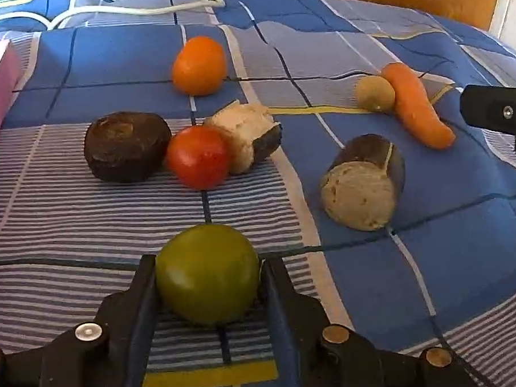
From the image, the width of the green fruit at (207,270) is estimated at 3.2 cm.
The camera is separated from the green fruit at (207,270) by 9.8 cm.
